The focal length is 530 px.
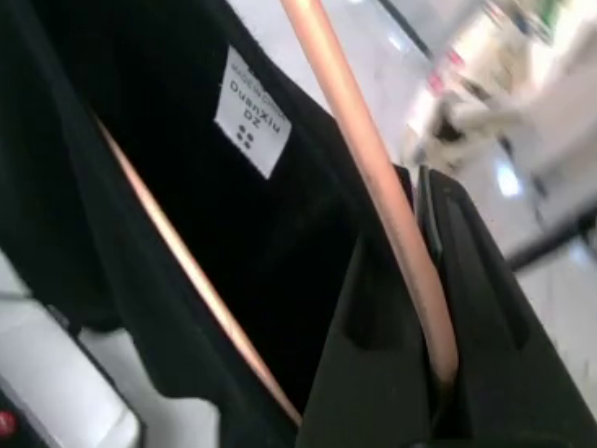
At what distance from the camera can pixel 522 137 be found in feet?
4.727

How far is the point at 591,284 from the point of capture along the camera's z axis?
138.6 centimetres

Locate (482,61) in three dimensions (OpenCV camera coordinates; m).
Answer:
(0.186, -0.165, 0.506)

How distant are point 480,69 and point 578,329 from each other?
109.3cm

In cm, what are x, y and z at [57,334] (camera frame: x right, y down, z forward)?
(-34.3, 15.8, 81.7)

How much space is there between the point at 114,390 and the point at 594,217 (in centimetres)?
68.8

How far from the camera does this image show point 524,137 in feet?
4.709

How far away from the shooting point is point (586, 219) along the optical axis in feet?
1.699

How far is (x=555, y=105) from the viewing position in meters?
1.325

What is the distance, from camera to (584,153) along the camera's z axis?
1286 millimetres

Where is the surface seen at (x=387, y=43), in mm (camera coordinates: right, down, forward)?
(273, -549, 1551)

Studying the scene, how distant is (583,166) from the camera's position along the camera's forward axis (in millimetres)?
1303

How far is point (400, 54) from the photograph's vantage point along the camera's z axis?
5.069 feet

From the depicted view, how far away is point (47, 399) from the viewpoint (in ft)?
2.569

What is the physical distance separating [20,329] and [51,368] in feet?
0.235
